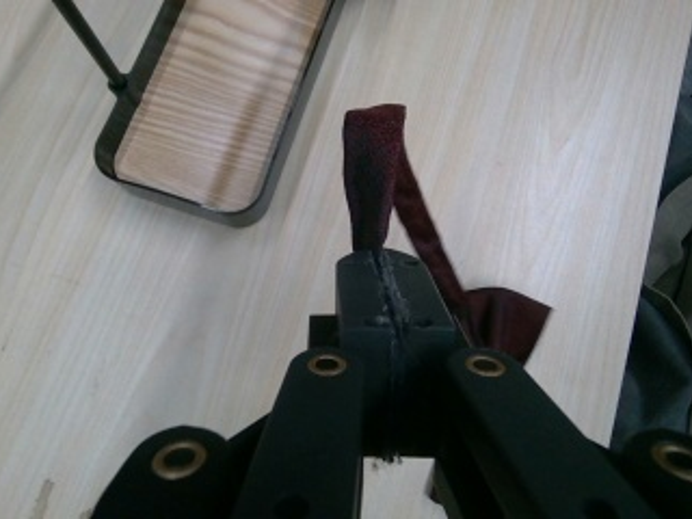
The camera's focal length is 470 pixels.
[request] Looking at this photo, would you say the strap at (375, 163) is nearer to the camera than the bow at (509, 318)? Yes or no?
[reply] Yes
[request] Next, the distance between the bow at (509, 318) and the strap at (375, 163). (Unit: centimetres) Digits only.
[reply] 18.2
[request] Between the surface at (526, 420) and the surface at (65, 422), which is at greater depth?
[reply] surface at (65, 422)
[request] distance from camera to the surface at (249, 366) in centimetres? Digits only.
[reply] 26.6
[request] Estimate the real-world distance between the surface at (651, 117) and the surface at (608, 407). (Unit: centimetres) Digits only.
[reply] 18.7
[request] How far away from the viewer does the surface at (254, 245) sit in centimetres? Digits only.
[reply] 27.9
[request] The surface at (388, 485) or the surface at (651, 117), farther from camera?
[reply] surface at (651, 117)
